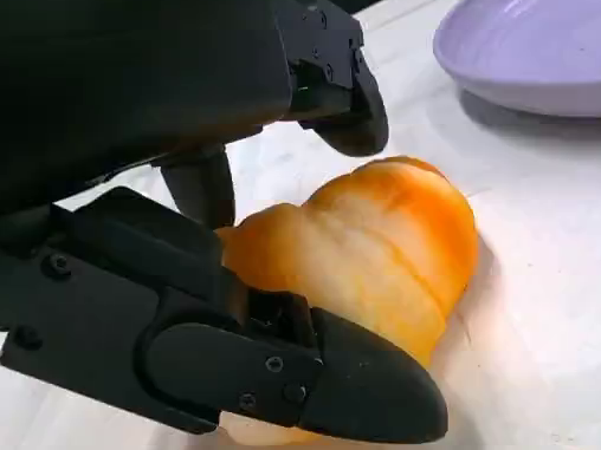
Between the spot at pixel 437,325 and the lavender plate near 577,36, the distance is 0.19 m.
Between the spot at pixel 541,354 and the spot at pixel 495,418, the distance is 0.02 m.
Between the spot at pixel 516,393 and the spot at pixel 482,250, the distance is 0.06 m.
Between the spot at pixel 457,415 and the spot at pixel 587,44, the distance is 0.20 m.
